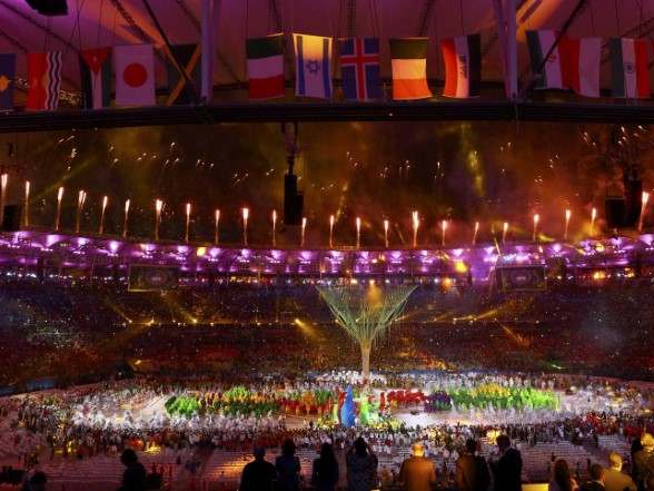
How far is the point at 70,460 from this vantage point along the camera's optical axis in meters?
18.5

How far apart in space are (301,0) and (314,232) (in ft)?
135

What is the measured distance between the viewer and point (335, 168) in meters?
45.6

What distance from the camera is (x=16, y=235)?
109ft

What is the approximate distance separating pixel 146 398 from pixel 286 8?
2631 centimetres

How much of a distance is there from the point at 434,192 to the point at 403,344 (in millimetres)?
15261

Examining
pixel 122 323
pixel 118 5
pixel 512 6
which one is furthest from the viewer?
pixel 122 323

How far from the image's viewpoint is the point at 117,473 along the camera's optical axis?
16.1m

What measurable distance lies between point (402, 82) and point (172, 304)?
46.6 m

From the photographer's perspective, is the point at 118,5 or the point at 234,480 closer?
the point at 118,5

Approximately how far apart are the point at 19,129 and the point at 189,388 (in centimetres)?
2734

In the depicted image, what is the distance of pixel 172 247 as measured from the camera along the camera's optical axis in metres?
40.8

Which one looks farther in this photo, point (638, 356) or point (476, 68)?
point (638, 356)

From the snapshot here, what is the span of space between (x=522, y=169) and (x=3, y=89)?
39463mm

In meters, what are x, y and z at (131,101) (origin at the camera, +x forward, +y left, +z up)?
(9.10, 3.56, 2.62)

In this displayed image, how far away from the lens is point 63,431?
21.4 m

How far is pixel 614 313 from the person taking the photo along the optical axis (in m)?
46.0

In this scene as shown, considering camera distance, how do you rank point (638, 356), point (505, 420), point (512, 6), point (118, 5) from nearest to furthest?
point (512, 6) → point (118, 5) → point (505, 420) → point (638, 356)

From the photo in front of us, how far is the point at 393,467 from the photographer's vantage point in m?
16.3

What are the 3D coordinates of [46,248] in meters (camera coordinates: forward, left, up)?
(40.88, 22.92, -0.27)

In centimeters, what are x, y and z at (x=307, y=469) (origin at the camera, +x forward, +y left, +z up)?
(1592, 62, -720)

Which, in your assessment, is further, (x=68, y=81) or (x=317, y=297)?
(x=317, y=297)

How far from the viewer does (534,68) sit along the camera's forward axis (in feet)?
27.7
